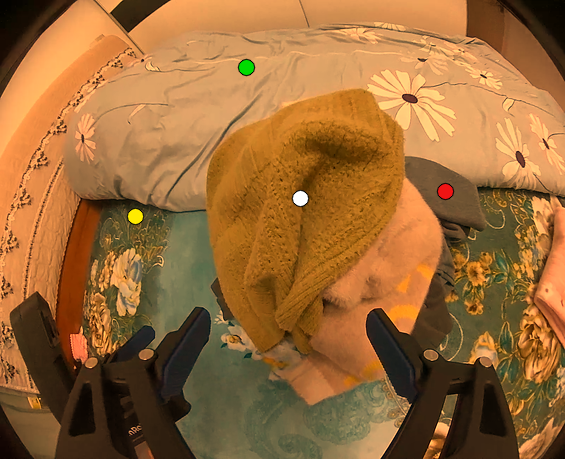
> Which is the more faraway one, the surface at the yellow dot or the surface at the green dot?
The surface at the yellow dot
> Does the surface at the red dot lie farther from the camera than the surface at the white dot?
Yes
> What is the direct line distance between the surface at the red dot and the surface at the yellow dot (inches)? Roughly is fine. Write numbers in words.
Thirty inches
